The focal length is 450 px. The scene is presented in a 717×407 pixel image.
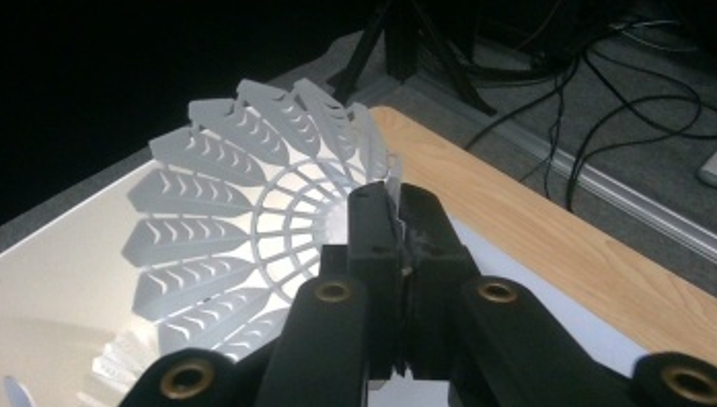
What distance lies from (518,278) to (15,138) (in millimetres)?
1199

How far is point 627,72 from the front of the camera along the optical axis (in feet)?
4.992

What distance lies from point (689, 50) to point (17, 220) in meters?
2.239

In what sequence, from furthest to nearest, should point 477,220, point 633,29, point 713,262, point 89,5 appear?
point 633,29, point 713,262, point 89,5, point 477,220

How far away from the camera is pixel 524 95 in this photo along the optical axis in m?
1.502

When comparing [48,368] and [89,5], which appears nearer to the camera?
[48,368]

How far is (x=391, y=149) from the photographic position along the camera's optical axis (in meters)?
0.545

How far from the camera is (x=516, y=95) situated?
1.506 m

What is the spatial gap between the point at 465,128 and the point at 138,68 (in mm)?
967

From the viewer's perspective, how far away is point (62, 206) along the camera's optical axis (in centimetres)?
130.2

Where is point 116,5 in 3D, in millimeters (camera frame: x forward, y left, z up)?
(1017, 569, 466)

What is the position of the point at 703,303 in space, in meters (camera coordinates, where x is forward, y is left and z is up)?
(0.397, -0.300, -0.087)

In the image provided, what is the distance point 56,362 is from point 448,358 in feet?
1.126

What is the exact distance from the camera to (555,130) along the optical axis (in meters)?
1.391

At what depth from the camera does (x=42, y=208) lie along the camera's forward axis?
4.200 feet

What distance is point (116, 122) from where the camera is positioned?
1.198m

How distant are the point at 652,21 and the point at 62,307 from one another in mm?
2019

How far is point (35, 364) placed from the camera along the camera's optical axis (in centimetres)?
29.6

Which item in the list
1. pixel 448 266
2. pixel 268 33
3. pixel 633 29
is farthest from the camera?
pixel 633 29

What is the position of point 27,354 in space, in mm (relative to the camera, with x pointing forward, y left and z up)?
(293, 223, -102)

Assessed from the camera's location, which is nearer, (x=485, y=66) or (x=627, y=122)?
(x=627, y=122)

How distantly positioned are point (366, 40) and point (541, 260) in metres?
1.174

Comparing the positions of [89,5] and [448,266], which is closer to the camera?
[448,266]
